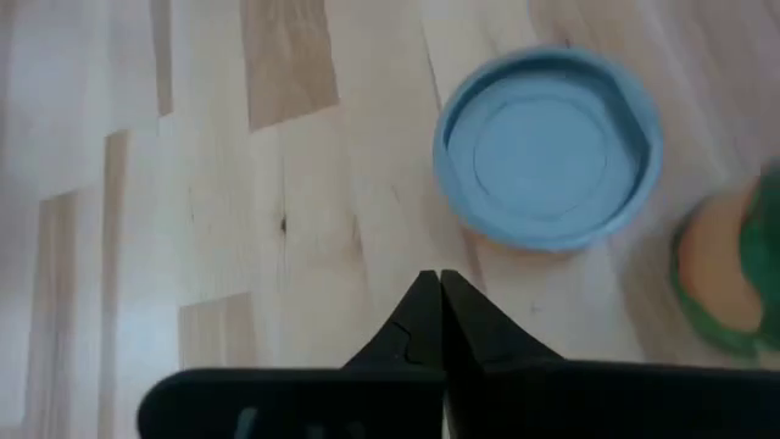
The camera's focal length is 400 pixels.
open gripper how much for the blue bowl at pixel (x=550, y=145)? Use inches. 2.5
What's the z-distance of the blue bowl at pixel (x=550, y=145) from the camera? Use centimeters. 11.6
